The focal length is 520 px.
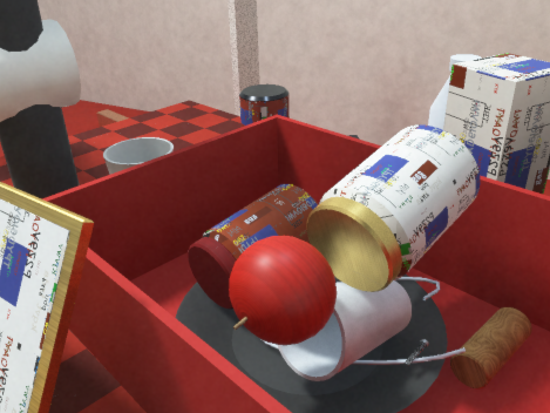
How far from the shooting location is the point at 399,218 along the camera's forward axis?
0.350 meters

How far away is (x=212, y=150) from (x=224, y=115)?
445mm

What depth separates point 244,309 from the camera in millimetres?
320

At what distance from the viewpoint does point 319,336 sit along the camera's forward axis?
41.8 centimetres

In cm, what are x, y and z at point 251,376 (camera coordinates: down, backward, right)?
(13.4, -41.2, -1.9)

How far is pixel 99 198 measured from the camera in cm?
47.3

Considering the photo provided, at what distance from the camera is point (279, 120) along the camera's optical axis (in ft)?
1.981

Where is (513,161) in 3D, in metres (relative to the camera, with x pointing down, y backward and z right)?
(-0.041, -0.489, 0.216)

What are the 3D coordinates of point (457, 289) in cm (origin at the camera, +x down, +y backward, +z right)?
(7.9, -51.0, 17.4)

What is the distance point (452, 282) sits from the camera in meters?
0.512

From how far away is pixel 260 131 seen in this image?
59.5cm

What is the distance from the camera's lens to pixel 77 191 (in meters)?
0.456

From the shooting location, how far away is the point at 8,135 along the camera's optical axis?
524mm
